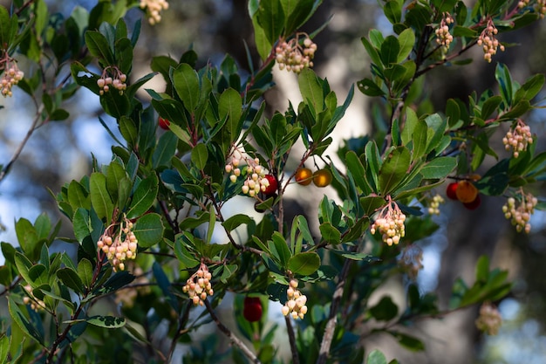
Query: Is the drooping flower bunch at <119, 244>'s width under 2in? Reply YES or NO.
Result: YES
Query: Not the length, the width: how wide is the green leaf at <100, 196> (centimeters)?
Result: 1.9
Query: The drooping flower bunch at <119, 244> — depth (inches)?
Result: 35.6
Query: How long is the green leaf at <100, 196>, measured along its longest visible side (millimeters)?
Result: 51
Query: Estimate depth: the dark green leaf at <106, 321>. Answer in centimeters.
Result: 94.2
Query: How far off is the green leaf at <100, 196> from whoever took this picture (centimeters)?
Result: 91.8
